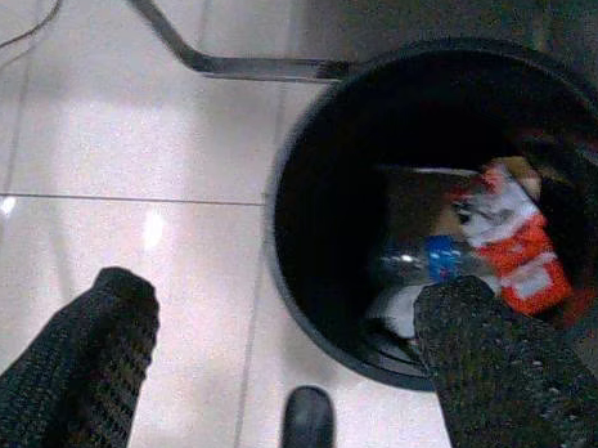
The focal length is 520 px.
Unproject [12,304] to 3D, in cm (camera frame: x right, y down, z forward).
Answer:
(-50.0, 14.0, 85.4)

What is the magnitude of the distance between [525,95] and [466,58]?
0.059 metres

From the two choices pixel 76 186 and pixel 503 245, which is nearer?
pixel 503 245

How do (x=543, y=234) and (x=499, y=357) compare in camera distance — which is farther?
(x=543, y=234)

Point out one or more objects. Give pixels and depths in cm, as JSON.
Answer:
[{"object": "small plastic bottle", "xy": [422, 263], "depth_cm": 55.8}]

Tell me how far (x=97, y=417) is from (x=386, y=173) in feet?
1.704

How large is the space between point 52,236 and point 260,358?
1.421 feet

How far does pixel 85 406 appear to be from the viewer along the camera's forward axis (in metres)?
0.064

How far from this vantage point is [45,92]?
89.7cm

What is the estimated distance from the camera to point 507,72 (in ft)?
1.311

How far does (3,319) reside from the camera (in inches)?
33.82

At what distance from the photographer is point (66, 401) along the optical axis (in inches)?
2.39

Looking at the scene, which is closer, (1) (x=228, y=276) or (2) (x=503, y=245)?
(2) (x=503, y=245)

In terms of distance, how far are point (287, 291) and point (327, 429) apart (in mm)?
289

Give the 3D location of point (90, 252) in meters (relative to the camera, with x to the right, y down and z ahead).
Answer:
(-0.332, 0.046, 0.797)

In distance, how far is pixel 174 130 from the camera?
0.768 meters

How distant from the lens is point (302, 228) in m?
0.463

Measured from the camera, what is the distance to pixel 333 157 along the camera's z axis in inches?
19.08
